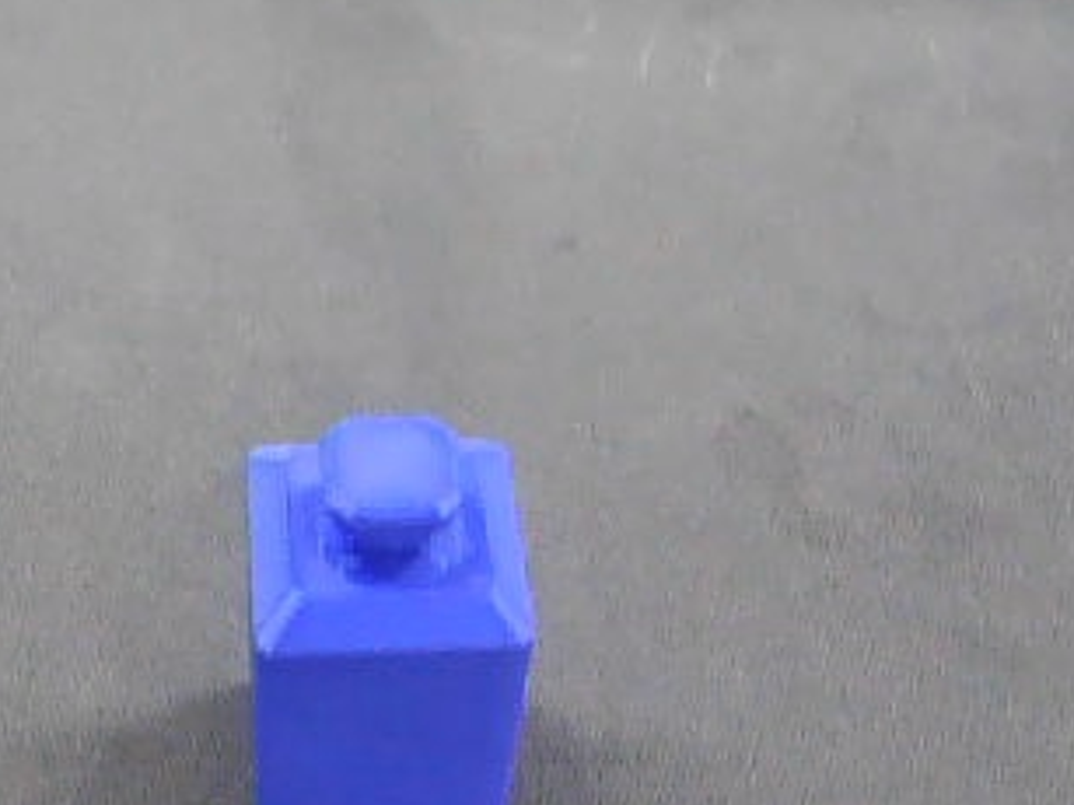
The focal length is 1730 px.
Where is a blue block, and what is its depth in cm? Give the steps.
Pixel: (393, 621)
Opposite edges: (252, 645), (532, 639)
Apparent size = sqrt((532 - 252)^2 + (645 - 639)^2) = 280 px
Real size: about 4.5 cm
Distance = focal length * real size / apparent size = 1730 * 4.5 / 280 = 27.8 cm
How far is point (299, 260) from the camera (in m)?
0.436
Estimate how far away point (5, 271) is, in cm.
42.7
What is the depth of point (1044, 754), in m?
0.351
